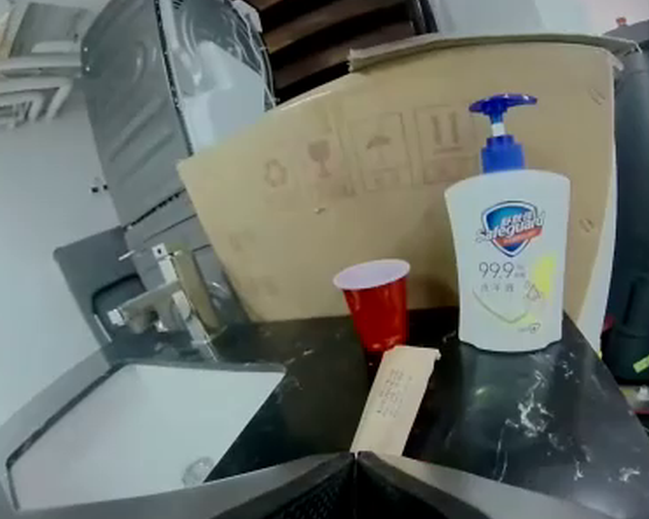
[request] nearer the camera? the black counter @ (543, 415) or the surface at (244, 329)
Use a full sentence.
[reply] Of the two, the black counter @ (543, 415) and the surface at (244, 329), the one nearest the camera is the black counter @ (543, 415).
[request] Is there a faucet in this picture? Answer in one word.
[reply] Yes
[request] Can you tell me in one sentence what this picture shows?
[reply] A gripper's view of a dark marbled counter beside a white sink, with a Safeguard pump bottle, a small cup and a flat paper packet on it, and a large cardboard box behind them.
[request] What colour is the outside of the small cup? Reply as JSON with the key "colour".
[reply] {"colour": "red"}
